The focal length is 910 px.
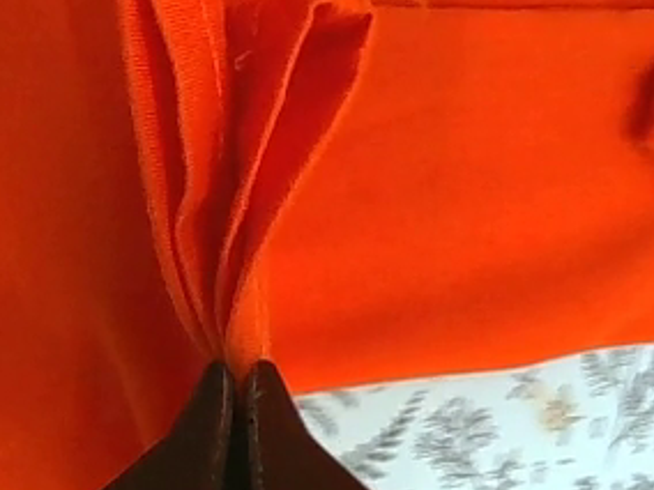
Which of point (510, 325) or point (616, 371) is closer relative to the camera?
point (510, 325)

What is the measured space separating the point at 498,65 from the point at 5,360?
13.8 cm

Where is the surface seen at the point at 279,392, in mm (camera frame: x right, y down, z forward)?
(-7, 21, 128)

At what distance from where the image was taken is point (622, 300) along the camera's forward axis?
261 millimetres

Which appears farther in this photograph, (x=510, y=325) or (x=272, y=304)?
(x=510, y=325)

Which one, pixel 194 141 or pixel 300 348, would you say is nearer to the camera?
pixel 194 141

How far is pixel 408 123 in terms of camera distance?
0.750ft

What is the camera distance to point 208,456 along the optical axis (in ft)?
0.328

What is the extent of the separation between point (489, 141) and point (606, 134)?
3.5 centimetres

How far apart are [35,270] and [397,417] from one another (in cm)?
11.7

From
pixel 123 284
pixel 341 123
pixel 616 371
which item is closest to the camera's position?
pixel 123 284

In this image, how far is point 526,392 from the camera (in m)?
0.272

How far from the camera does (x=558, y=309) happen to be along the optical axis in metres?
0.255

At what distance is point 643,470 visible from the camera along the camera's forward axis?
0.977 ft

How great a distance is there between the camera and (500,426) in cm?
27.3

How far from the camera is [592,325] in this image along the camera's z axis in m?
0.262

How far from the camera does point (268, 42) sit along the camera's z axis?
5.74 inches

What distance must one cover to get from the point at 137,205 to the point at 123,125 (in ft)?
0.053

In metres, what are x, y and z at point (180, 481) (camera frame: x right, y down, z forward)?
(-0.015, 0.024, 0.092)

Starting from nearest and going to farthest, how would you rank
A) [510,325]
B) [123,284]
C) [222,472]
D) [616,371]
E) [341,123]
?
[222,472] → [123,284] → [341,123] → [510,325] → [616,371]

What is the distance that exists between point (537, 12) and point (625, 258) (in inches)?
2.91

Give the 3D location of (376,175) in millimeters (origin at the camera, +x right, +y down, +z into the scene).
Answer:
(12, -17, 229)

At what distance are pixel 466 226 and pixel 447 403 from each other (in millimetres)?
56
